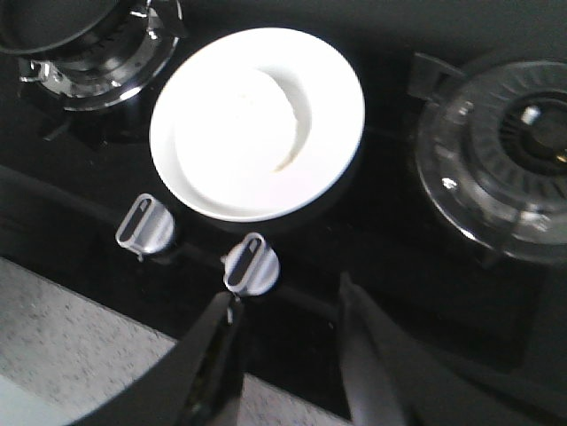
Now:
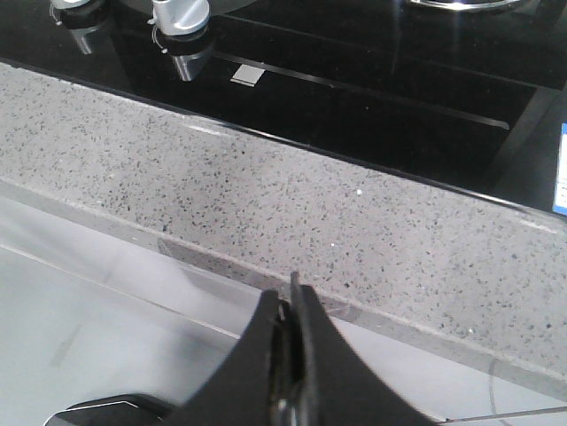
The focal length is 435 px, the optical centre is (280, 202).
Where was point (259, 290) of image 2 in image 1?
out of view
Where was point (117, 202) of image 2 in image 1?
out of view
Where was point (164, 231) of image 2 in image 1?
out of view
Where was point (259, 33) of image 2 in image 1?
[328, 282]
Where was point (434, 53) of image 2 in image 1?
[511, 324]
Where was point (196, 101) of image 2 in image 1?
[270, 368]
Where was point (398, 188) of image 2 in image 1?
out of view
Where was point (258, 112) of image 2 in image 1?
[330, 388]
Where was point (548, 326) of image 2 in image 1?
out of view
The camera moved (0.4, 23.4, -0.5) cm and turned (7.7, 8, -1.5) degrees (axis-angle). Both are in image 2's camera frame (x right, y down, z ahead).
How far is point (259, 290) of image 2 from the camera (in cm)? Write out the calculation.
Same point in image 1: out of view, so can't triangulate
Estimated depth ~ 24.8 cm
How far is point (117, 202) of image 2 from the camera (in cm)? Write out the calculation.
Same point in image 1: out of view, so can't triangulate
Estimated depth ~ 27.5 cm
